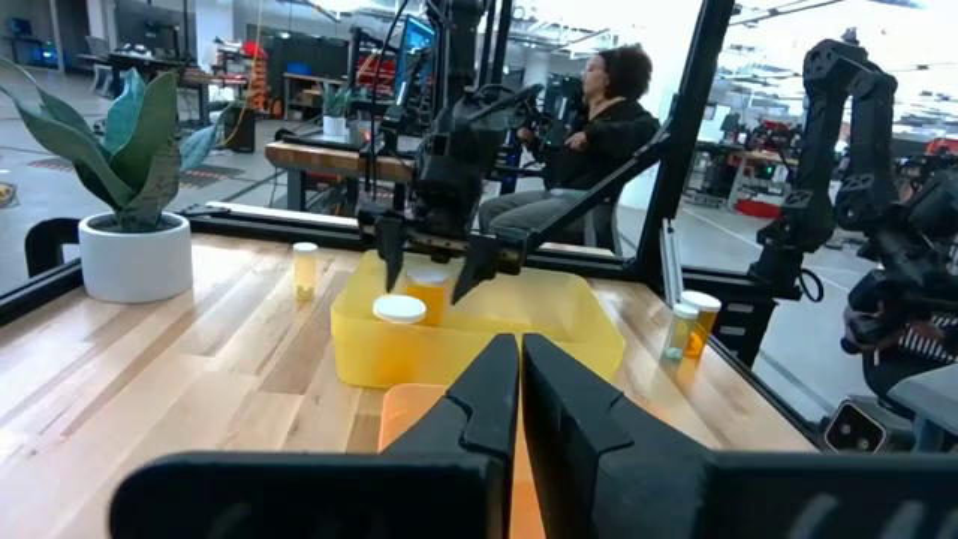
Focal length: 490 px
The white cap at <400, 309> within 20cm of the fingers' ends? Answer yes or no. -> no
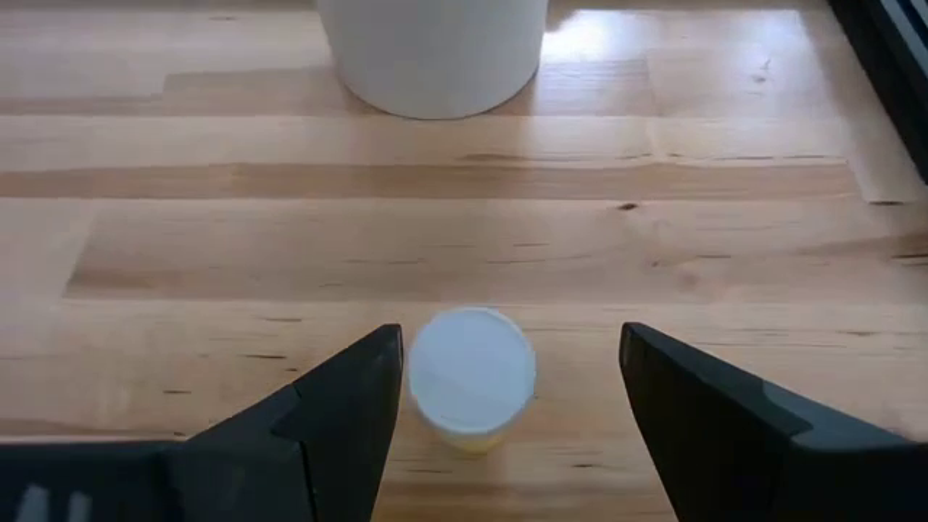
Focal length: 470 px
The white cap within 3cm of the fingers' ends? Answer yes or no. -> yes
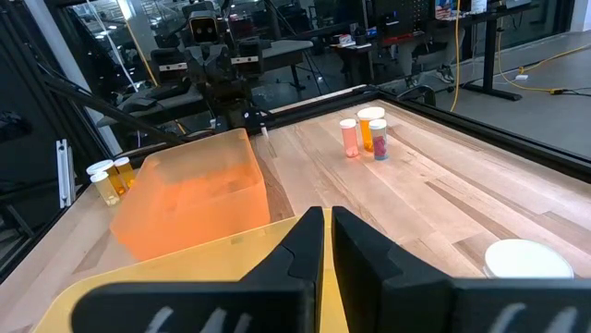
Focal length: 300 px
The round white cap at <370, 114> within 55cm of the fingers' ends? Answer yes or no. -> yes
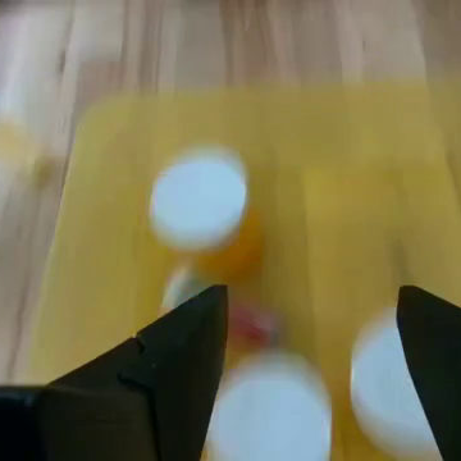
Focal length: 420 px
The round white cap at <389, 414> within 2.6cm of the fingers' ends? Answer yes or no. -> no
